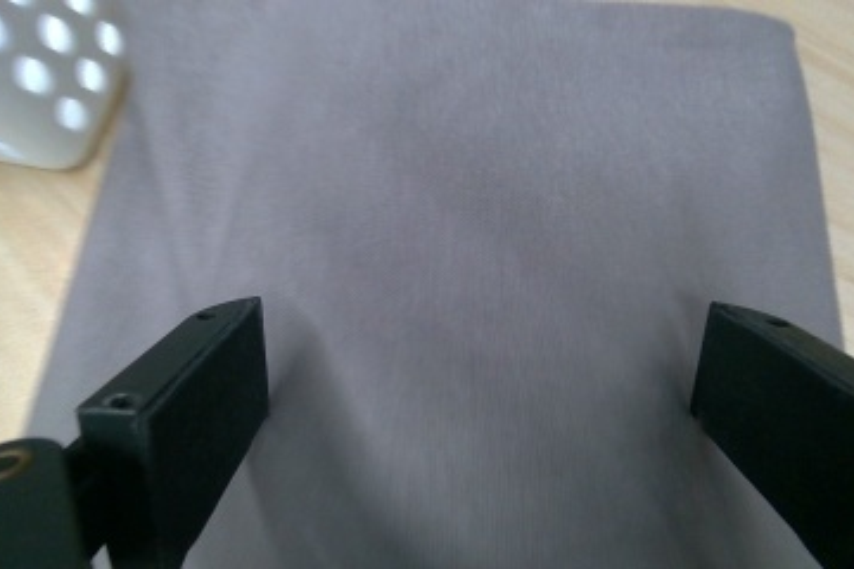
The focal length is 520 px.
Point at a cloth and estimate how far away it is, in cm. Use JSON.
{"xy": [461, 238], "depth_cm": 13.9}
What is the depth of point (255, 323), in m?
0.092
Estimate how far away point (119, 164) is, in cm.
15.9
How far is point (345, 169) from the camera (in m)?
0.155
